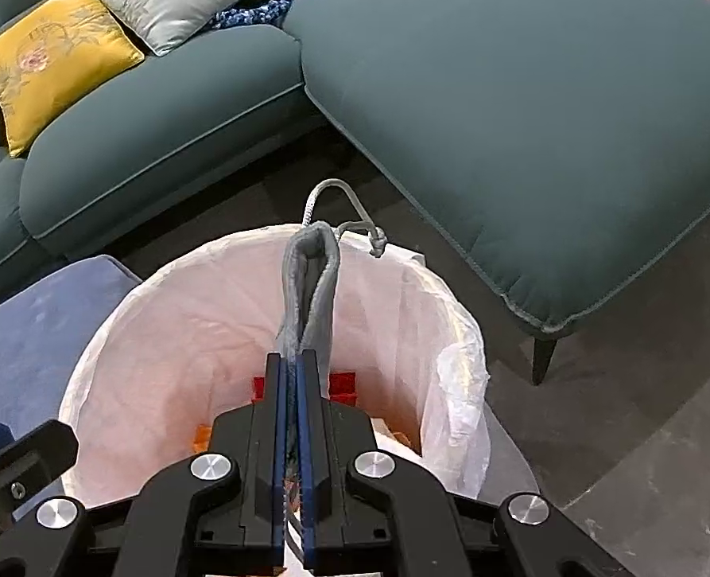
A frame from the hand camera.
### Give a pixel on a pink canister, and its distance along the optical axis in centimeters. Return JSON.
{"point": null, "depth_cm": null}

### Which is farther away in this picture, pixel (x=425, y=67) or pixel (x=77, y=79)? Return JSON.
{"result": "pixel (x=77, y=79)"}

### depth of pixel (x=232, y=342)
Give it in centimeters. Return JSON.
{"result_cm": 38.7}

